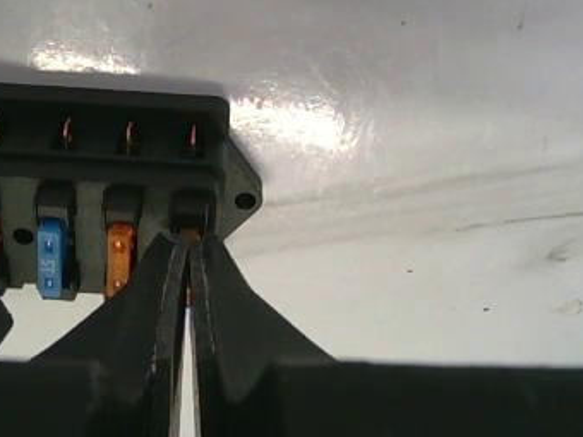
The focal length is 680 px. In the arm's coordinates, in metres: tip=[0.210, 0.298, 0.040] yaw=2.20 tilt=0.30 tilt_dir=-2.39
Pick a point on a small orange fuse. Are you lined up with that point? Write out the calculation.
Small orange fuse: pixel (120, 232)
Where the gripper would land: (177, 224)
Error right in the image ≈ -0.012 m
Error up in the image ≈ 0.002 m
Image right, in the arm's axes = (cos(yaw), sin(yaw)) = (cos(2.20), sin(2.20)) = (-0.589, 0.808)
Image up, in the arm's axes = (-sin(yaw), cos(yaw)) = (-0.808, -0.589)
Move = error right × image right + error up × image up = -0.012 × (-0.589, 0.808) + 0.002 × (-0.808, -0.589) = (0.005, -0.011) m
New position = tip + move = (0.210, 0.298) + (0.005, -0.011) = (0.215, 0.287) m
Distance to move = √(0.005² + (-0.011)²) = 0.012 m
Lined up (within 0.02 m)? 0.012 < 0.02, so yes
